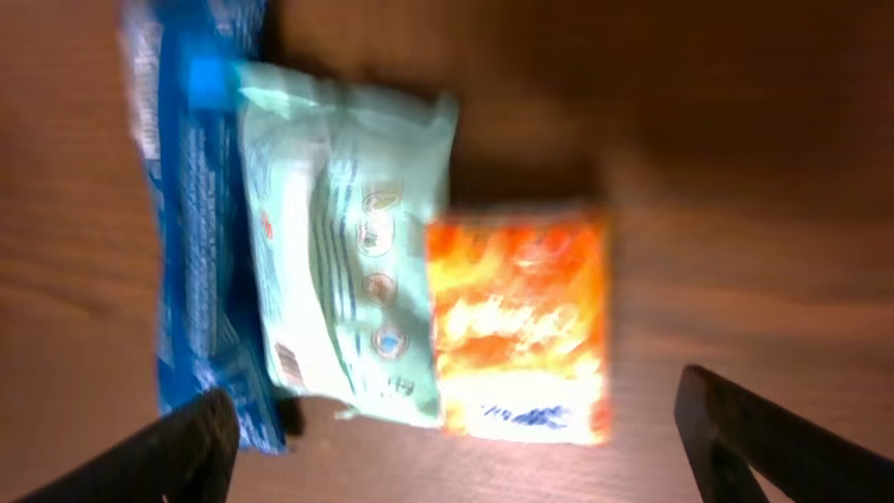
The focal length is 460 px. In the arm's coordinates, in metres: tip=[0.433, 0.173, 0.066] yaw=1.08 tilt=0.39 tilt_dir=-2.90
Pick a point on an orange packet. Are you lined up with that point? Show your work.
Orange packet: at (517, 266)
Where the gripper would land: (484, 342)
Offset right in the picture ≈ 0.010 m
Offset up in the picture ≈ 0.024 m
Picture right, in the arm's axes = (cos(yaw), sin(yaw)) = (cos(1.08), sin(1.08)) = (0.471, 0.882)
Picture up, in the arm's axes = (-sin(yaw), cos(yaw)) = (-0.882, 0.471)
Move = offset right × picture right + offset up × picture up = 0.010 × (0.471, 0.882) + 0.024 × (-0.882, 0.471) = (-0.016, 0.020) m
Target = tip + move = (0.433, 0.173) + (-0.016, 0.020) = (0.417, 0.193) m
Distance to move = √((-0.016)² + 0.020²) = 0.026 m
Lined up (within 0.02 m)? 0.026 ≥ 0.02, so no
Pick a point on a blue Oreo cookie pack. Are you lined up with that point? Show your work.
Blue Oreo cookie pack: at (185, 34)
Where the gripper would land: (484, 342)
Offset right in the picture ≈ -0.097 m
Offset up in the picture ≈ 0.096 m
Picture right, in the arm's axes = (cos(yaw), sin(yaw)) = (cos(1.08), sin(1.08)) = (0.471, 0.882)
Picture up, in the arm's axes = (-sin(yaw), cos(yaw)) = (-0.882, 0.471)
Move = offset right × picture right + offset up × picture up = -0.097 × (0.471, 0.882) + 0.096 × (-0.882, 0.471) = (-0.130, -0.040) m
Target = tip + move = (0.433, 0.173) + (-0.130, -0.040) = (0.303, 0.133) m
Distance to move = √((-0.130)² + (-0.040)²) = 0.136 m
Lined up (within 0.02 m)? 0.136 ≥ 0.02, so no
